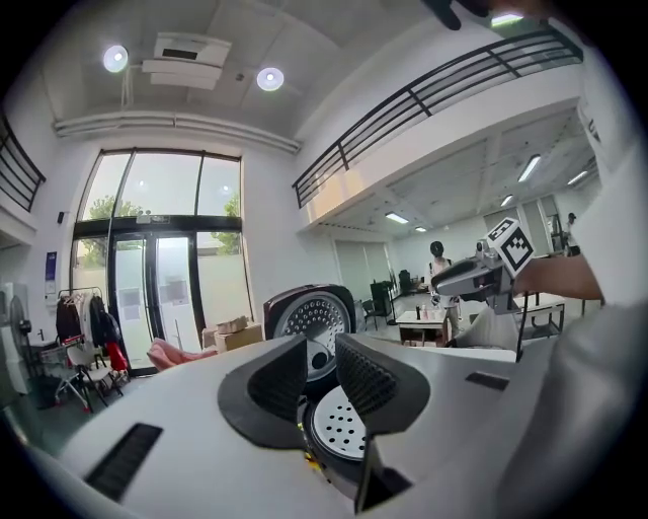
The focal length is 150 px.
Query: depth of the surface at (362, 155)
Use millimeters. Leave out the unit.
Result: 2287
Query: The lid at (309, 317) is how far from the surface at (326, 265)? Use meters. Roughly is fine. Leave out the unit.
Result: 3.63
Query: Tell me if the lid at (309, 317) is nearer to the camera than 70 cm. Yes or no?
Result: yes
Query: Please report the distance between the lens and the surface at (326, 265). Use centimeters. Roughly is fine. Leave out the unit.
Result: 399
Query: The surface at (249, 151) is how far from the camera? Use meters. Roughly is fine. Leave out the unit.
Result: 3.18
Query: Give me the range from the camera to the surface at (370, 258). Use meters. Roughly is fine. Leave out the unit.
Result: 5.48
